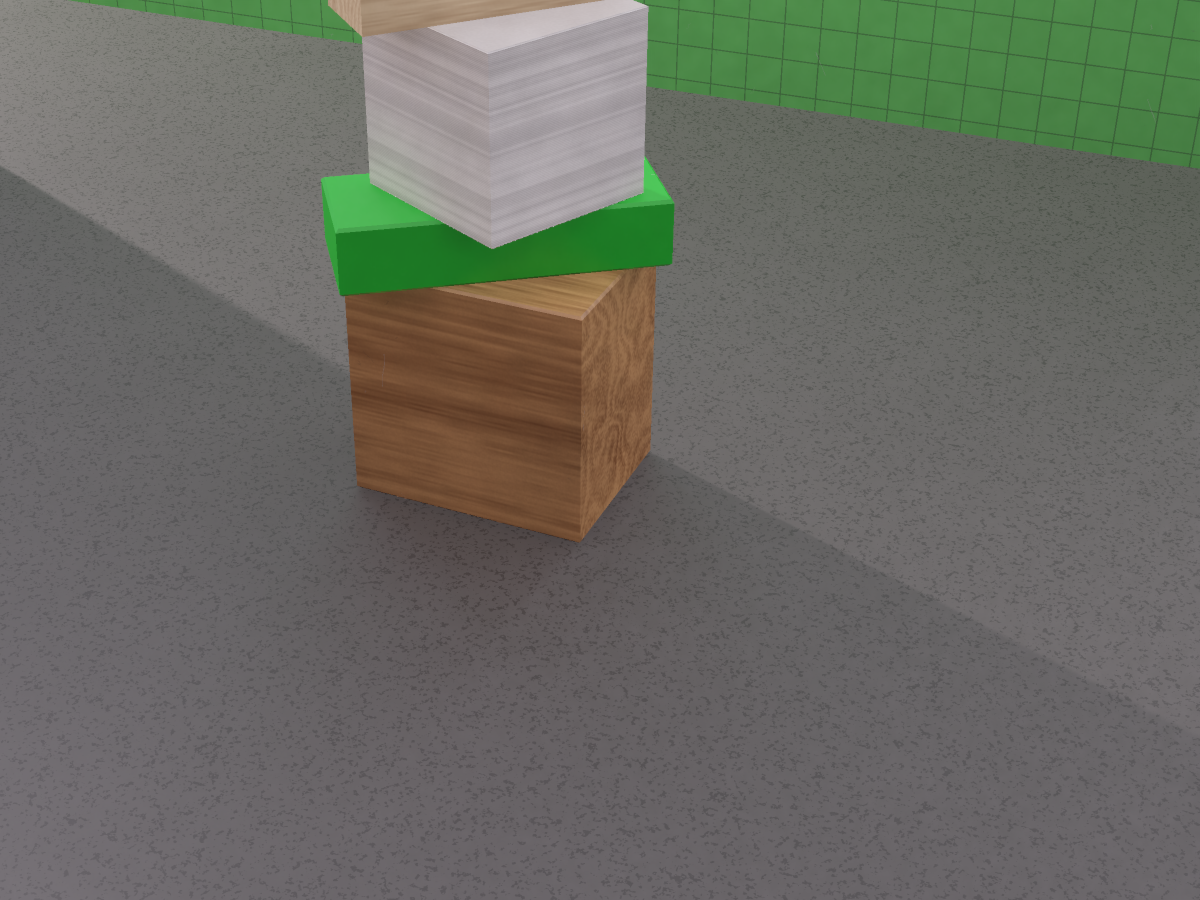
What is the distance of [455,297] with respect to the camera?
603 mm

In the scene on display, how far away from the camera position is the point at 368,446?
0.648 m

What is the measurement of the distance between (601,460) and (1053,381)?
7.74 inches

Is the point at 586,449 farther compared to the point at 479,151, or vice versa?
the point at 586,449

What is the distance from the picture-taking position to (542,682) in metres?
0.572

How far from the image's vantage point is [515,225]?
1.893ft

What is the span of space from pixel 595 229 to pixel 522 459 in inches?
3.10

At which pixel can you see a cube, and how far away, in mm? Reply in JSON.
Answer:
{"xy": [511, 116], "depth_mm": 558}

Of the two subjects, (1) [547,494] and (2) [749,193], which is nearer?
(1) [547,494]

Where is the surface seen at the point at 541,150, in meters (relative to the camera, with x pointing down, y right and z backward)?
(-0.089, -0.017, -0.571)

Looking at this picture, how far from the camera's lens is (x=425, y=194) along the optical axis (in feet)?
1.939

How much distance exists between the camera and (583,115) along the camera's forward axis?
1.893ft

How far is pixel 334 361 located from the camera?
73.3cm

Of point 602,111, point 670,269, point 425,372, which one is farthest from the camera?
point 670,269

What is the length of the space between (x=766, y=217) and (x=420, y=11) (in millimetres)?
317

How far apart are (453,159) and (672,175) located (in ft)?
1.053

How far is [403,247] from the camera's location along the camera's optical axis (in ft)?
1.944

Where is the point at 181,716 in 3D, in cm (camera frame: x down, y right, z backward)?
(7.7, -12.1, -55.7)
